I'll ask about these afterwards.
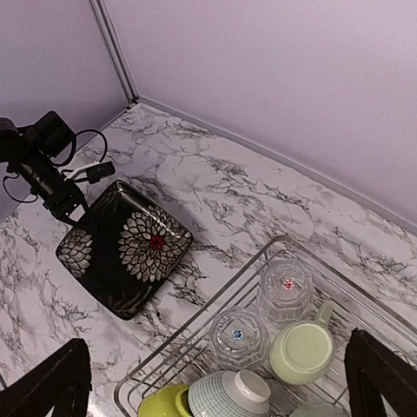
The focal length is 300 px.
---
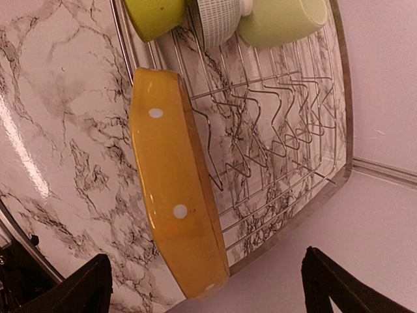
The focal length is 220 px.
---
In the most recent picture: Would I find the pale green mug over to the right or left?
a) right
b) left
a
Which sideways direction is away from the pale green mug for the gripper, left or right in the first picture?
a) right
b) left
b
